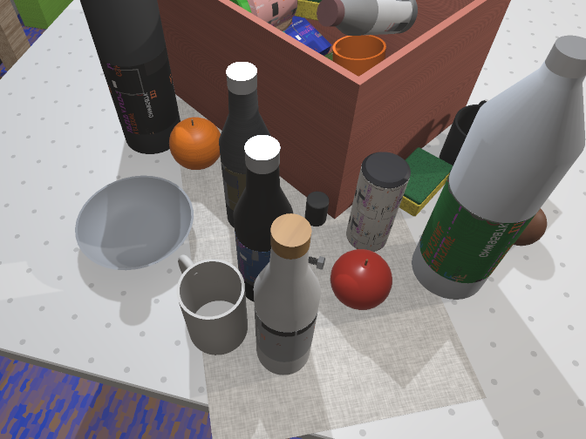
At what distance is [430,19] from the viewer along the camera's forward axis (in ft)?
2.341

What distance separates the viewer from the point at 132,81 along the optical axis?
601 mm

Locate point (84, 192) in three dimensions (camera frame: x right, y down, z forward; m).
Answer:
(-0.296, -0.039, 0.659)

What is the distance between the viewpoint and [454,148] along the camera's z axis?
67.2 cm

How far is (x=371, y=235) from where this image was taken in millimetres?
586

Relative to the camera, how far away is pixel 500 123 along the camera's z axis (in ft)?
1.326

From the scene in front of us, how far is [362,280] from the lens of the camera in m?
0.525

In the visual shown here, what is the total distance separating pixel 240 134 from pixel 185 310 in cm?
19.0

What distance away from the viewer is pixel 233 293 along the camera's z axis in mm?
538

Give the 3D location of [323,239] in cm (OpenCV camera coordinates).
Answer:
(3.9, 2.7, 62.8)

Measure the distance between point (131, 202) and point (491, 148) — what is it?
1.482ft

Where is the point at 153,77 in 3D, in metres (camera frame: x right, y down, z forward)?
(-0.181, -0.185, 0.611)

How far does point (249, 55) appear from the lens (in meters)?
0.576

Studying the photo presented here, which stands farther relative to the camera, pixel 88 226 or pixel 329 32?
pixel 329 32

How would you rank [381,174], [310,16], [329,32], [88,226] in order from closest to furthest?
[381,174], [88,226], [310,16], [329,32]

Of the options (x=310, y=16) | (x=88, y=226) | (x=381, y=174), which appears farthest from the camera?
(x=310, y=16)

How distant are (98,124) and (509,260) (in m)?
0.626

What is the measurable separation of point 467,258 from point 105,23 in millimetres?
478

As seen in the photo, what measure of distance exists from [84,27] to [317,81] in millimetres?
621

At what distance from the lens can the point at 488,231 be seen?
1.554 ft

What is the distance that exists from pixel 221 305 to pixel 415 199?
11.15 inches

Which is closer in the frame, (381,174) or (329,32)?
(381,174)
